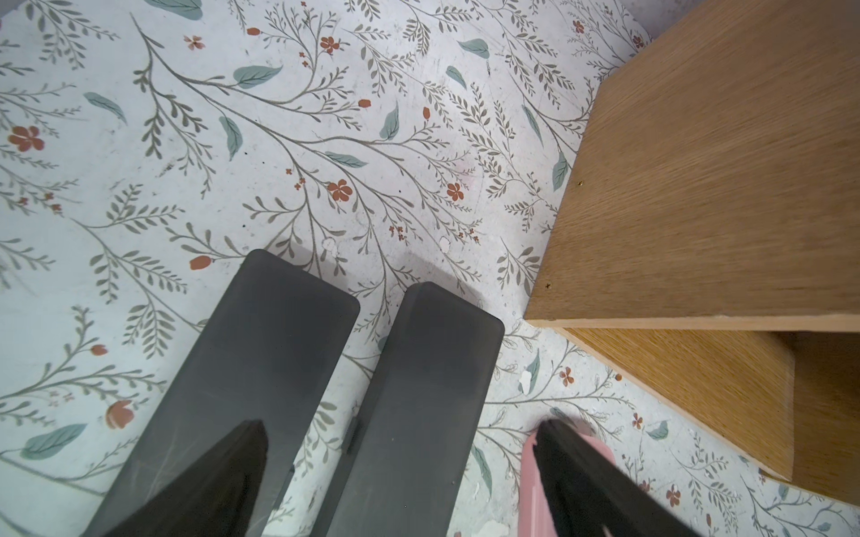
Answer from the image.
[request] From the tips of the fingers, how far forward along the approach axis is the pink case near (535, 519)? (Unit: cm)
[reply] 4.6 centimeters or so.
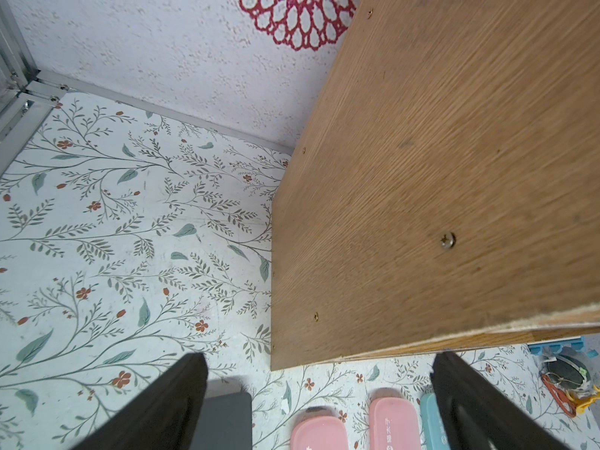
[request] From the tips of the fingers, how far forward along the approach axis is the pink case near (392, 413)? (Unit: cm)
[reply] 15.0 centimeters or so.
